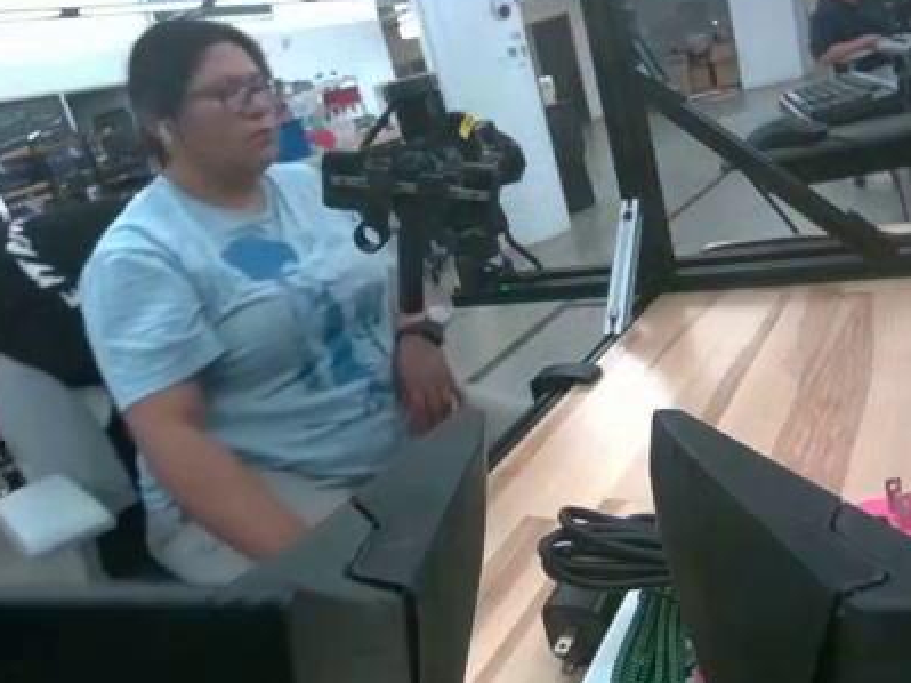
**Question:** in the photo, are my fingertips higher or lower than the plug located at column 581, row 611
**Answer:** higher

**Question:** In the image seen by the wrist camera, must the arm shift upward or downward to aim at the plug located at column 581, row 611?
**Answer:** down

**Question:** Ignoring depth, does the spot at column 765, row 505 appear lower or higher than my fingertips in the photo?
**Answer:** lower

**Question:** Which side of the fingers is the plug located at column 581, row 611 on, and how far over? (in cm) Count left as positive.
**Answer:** -2.5

